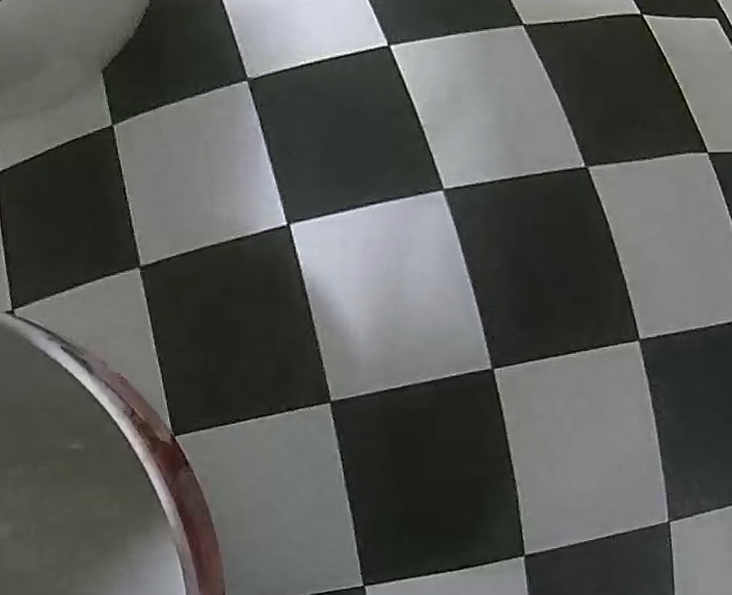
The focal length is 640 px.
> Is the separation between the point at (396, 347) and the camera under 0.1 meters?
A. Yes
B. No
B.
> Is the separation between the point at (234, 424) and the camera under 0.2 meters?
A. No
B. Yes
B.
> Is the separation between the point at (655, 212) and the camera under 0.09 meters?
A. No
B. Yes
A.
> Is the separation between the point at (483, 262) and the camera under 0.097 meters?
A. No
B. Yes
A.
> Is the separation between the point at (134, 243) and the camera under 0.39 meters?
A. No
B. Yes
B.
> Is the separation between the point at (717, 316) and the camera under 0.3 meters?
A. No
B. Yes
B.
